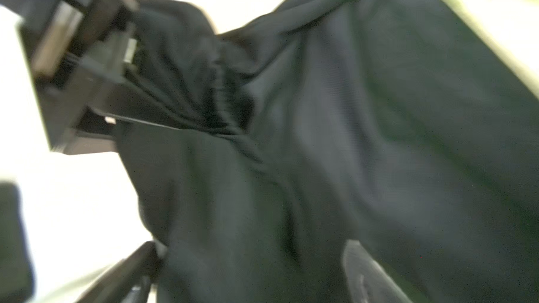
What's the horizontal offset of the black fabric at pixel (362, 121) from the tool tip in this view?
A) right by 3 inches
B) left by 3 inches
Answer: A
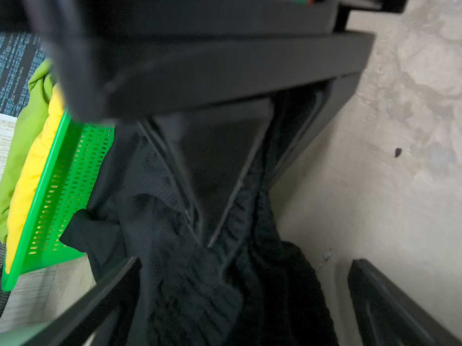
What's the horizontal offset of the yellow cloth at pixel (25, 190) from the tool tip in this view?
A) right by 12 inches
B) left by 12 inches
Answer: B
